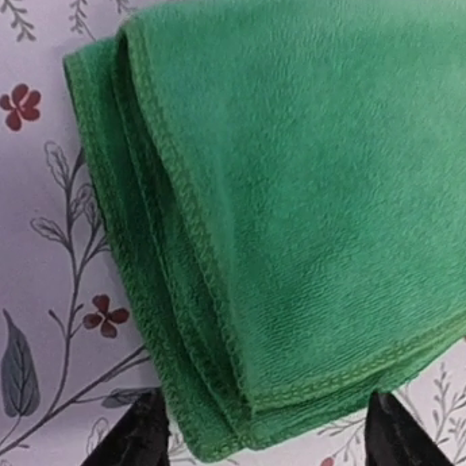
**In gripper coordinates, how is the green towel seen at column 338, row 173 offset from the fingertips?
[A] 2.4cm to the right; 2.1cm up; 8.2cm forward [B] 2.4cm to the left; 2.1cm up; 8.2cm forward [C] 2.4cm to the left; 2.1cm down; 8.2cm forward [D] 2.4cm to the right; 2.1cm down; 8.2cm forward**
[A]

